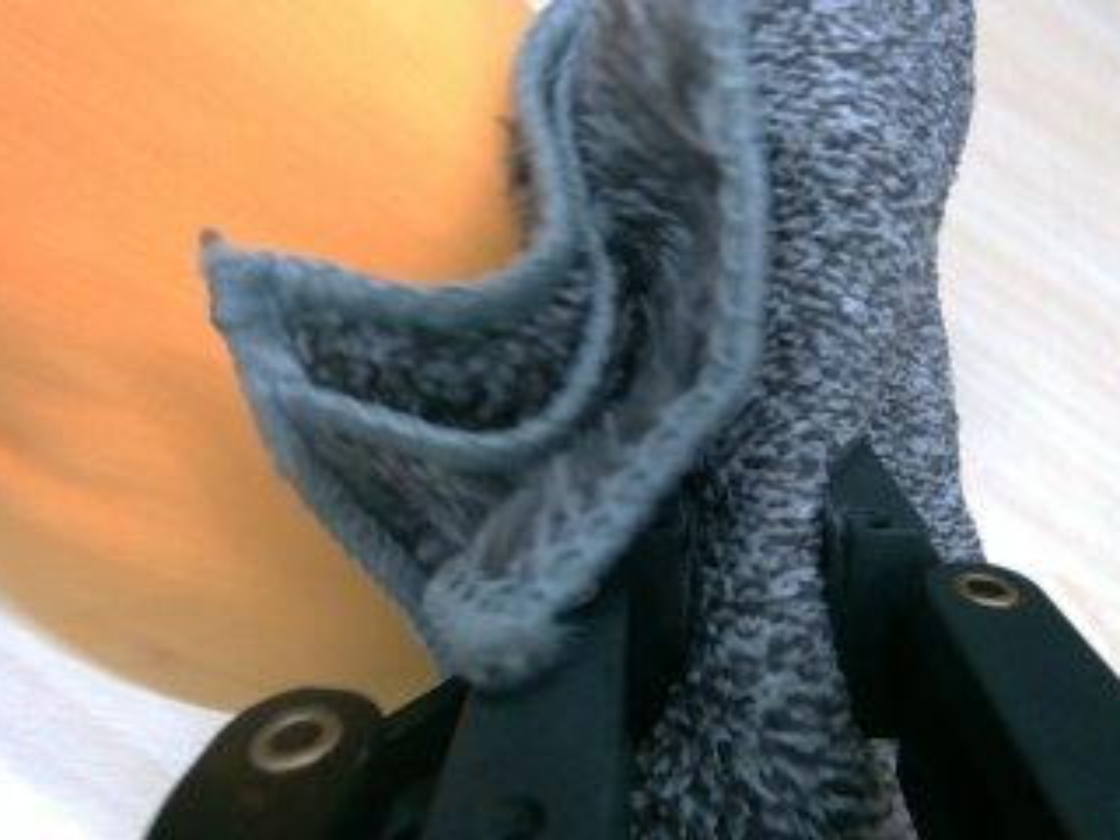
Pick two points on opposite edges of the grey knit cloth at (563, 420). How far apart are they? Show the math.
Real size: about 10.1 cm
Endpoints: (257, 420), (953, 420)
Size in pixels = 953 - 257 = 696 px
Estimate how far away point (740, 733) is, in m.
0.073
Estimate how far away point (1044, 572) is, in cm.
20.6
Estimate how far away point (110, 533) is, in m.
0.159
